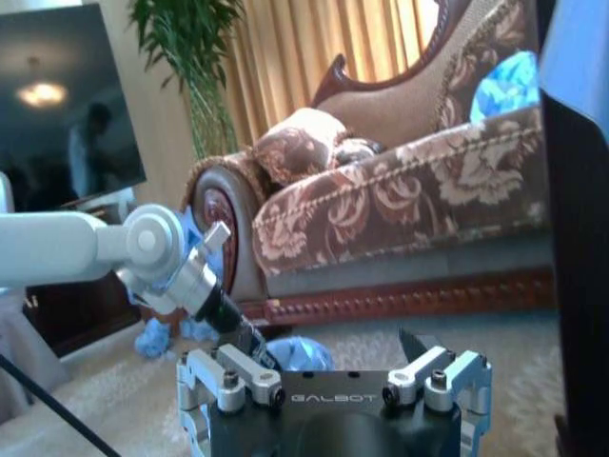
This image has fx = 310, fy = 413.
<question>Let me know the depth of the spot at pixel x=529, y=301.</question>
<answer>I'd estimate 85.0 cm.</answer>
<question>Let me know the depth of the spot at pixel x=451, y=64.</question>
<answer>I'd estimate 133.7 cm.</answer>
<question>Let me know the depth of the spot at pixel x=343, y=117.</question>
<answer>I'd estimate 181.9 cm.</answer>
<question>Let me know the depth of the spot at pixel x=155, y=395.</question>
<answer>I'd estimate 122.8 cm.</answer>
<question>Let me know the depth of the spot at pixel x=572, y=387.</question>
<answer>I'd estimate 52.5 cm.</answer>
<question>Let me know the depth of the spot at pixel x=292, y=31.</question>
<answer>I'd estimate 254.0 cm.</answer>
